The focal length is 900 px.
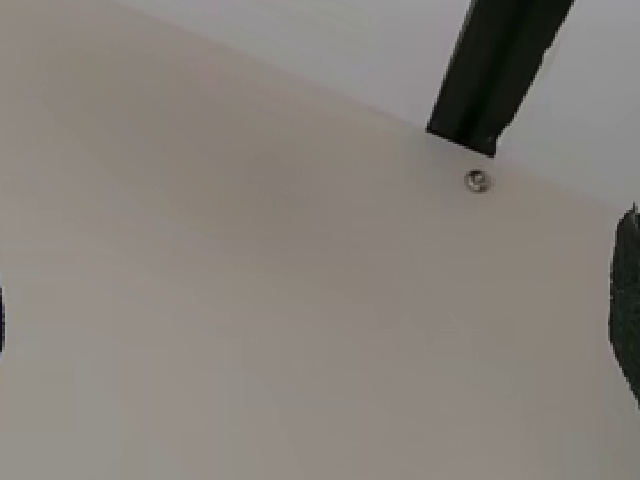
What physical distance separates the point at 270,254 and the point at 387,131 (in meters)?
0.099

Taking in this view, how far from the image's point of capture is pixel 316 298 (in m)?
0.440

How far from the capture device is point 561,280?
1.507 feet

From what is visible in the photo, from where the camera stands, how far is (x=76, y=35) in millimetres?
492

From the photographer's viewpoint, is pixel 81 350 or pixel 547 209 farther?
pixel 547 209

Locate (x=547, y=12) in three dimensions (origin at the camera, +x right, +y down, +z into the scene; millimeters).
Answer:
(101, -101, 387)

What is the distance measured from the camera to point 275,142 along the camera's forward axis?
18.76 inches

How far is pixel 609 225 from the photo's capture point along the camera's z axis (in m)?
0.478

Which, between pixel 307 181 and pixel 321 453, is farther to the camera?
pixel 307 181

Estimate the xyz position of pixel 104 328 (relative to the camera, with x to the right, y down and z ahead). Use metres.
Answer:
(-0.098, 0.040, 0.421)

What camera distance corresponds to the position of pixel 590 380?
1.433 feet

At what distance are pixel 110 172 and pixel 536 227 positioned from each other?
221mm

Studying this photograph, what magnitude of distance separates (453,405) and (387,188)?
11.8cm

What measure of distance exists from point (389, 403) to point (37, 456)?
15.5cm

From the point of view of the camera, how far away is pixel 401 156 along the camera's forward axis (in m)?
0.481

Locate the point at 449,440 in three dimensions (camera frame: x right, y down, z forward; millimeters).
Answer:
(59, 91, 416)

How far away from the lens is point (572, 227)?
1.556 feet

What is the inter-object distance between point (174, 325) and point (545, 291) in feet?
0.606

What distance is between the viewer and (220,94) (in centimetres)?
48.6

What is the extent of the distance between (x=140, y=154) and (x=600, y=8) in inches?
9.30
